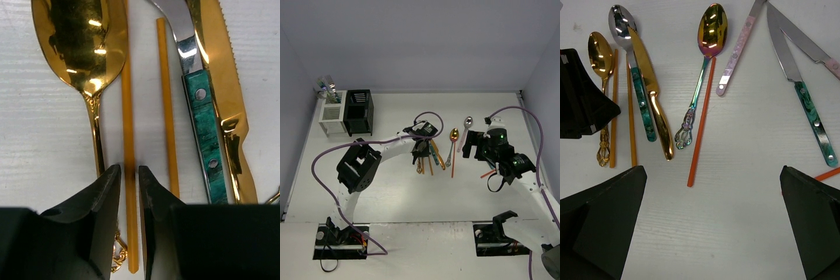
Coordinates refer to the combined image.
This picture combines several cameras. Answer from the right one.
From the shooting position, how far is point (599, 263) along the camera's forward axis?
9.4 cm

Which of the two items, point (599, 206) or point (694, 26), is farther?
point (694, 26)

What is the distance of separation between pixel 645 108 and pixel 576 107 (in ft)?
0.345

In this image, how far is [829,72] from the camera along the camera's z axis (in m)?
0.286

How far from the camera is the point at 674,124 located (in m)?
0.339

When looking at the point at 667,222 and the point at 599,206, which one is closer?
the point at 599,206

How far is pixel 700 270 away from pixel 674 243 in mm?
53

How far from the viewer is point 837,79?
0.283 m

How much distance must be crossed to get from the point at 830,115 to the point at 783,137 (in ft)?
0.212

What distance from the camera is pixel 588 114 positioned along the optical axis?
10.32 inches

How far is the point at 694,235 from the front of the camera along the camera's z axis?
0.325 m

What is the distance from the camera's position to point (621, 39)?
352 mm

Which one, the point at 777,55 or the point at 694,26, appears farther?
the point at 694,26

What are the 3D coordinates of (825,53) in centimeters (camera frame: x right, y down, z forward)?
(16.3, -11.2, 28.8)

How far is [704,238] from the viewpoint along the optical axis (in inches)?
12.64

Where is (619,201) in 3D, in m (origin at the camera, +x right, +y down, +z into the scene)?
(-0.039, 0.030, 0.112)

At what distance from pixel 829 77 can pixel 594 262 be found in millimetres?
312
